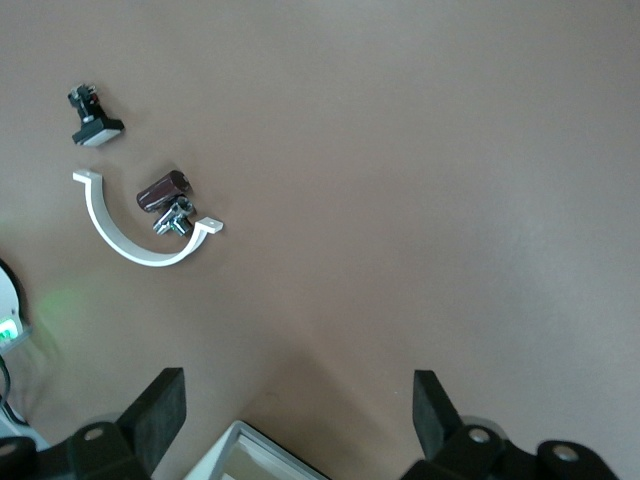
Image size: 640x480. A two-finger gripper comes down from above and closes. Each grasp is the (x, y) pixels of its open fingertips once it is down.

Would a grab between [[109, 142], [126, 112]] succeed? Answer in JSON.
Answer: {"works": false, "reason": "slips"}

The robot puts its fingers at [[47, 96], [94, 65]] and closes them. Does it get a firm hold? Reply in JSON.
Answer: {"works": false, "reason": "misses"}

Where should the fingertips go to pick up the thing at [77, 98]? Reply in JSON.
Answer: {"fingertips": [[71, 77], [114, 149]]}

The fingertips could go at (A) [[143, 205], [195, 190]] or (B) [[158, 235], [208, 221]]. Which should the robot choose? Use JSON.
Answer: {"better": "A", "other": "blocked"}

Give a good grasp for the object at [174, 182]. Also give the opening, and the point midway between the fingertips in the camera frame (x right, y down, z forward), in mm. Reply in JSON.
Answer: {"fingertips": [[146, 179], [177, 237]], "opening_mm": 81, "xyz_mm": [-204, -45, 489]}

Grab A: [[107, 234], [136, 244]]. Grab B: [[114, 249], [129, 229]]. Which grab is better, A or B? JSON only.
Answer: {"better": "B", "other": "finger_hits_object"}

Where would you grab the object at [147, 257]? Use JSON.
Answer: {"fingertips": [[152, 268], [159, 243]]}

